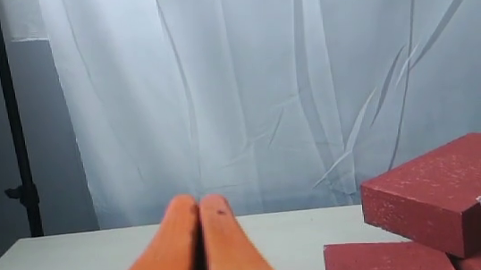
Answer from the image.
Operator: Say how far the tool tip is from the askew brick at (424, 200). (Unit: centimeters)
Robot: 42.3 centimeters
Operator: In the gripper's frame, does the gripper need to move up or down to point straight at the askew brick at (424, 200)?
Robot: down
